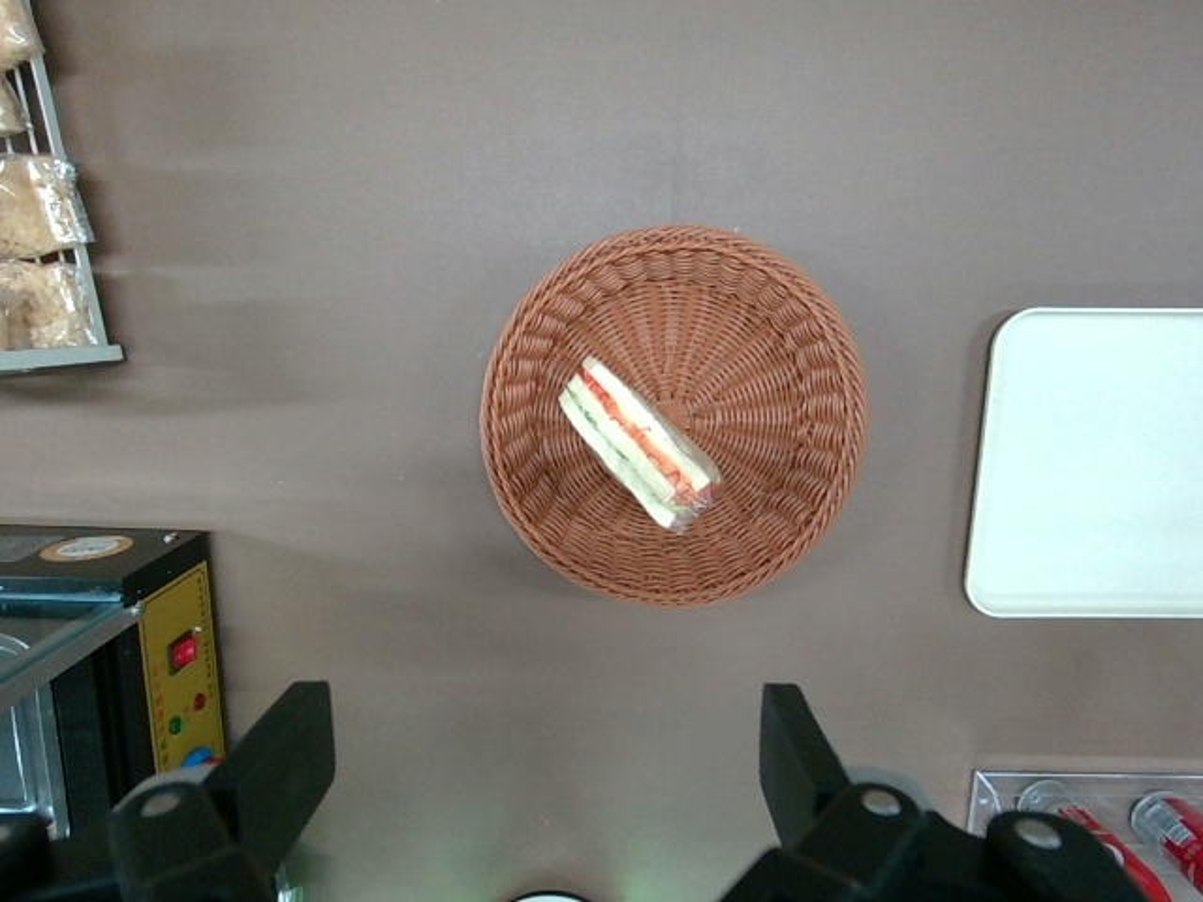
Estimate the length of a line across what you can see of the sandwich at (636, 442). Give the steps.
Actual span ≈ 5.4 cm
Endpoints: (609, 470), (662, 417)
Apparent span = √((662 − 609)² + (470 − 417)²) = 75 px
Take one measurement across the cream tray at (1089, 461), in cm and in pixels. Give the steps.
Actual span ≈ 26.8 cm
Endpoints: (1083, 309), (1083, 617)
Apparent span = 617 − 309 = 308 px
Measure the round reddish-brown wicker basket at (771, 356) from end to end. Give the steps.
Actual span ≈ 29.2 cm
Endpoints: (480, 416), (865, 416)
Apparent span = 865 − 480 = 385 px
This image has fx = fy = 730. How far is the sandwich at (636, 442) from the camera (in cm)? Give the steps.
Depth = focal length × actual span / apparent span = 730 × 5.4 / 75 = 52.6 cm
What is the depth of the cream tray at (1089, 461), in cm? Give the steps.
Depth = focal length × actual span / apparent span = 730 × 26.8 / 308 = 63.5 cm
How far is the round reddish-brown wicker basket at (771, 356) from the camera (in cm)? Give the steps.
Depth = focal length × actual span / apparent span = 730 × 29.2 / 385 = 55.4 cm
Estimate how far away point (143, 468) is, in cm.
62.4
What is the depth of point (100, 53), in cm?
55.7
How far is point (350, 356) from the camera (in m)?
0.60
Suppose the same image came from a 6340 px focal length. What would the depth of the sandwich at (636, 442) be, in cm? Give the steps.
Depth = focal length × actual span / apparent span = 6340 × 5.4 / 75 = 456.5 cm
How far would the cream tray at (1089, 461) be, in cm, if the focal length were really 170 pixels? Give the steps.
Depth = focal length × actual span / apparent span = 170 × 26.8 / 308 = 14.8 cm
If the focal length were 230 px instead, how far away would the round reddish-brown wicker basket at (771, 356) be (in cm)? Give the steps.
Depth = focal length × actual span / apparent span = 230 × 29.2 / 385 = 17.4 cm
